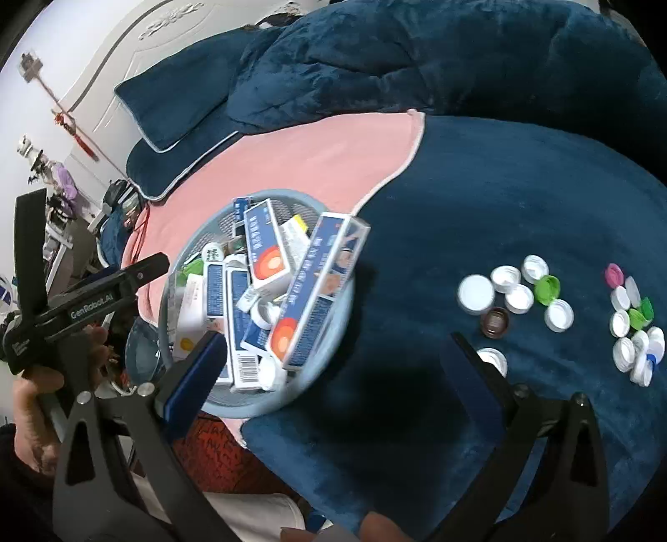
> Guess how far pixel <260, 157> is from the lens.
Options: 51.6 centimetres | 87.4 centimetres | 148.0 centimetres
51.6 centimetres
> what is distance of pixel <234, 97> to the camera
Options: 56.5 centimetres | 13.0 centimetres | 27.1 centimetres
56.5 centimetres
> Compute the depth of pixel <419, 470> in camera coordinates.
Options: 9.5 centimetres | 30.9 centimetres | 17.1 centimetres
17.1 centimetres
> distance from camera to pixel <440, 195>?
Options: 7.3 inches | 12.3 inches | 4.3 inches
12.3 inches
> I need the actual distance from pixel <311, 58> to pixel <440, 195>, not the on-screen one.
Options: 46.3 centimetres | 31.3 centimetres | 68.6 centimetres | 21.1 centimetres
46.3 centimetres
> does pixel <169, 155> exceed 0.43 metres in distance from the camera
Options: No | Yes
Yes
